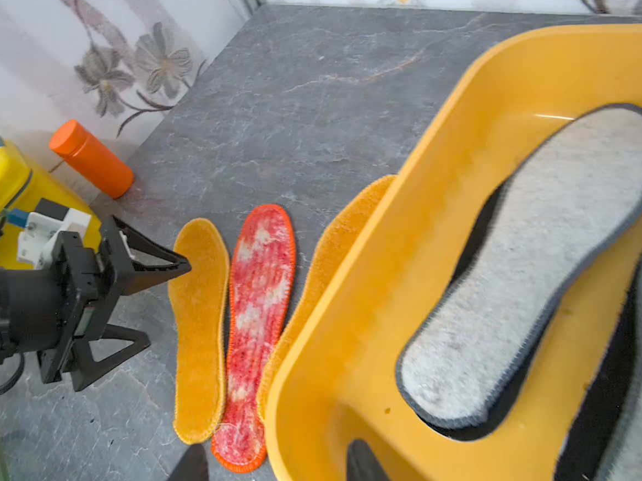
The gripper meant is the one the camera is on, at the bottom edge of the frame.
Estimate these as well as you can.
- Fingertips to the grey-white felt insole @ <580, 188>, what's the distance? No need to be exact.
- The grey-white felt insole @ <580, 188> is 11 in away.
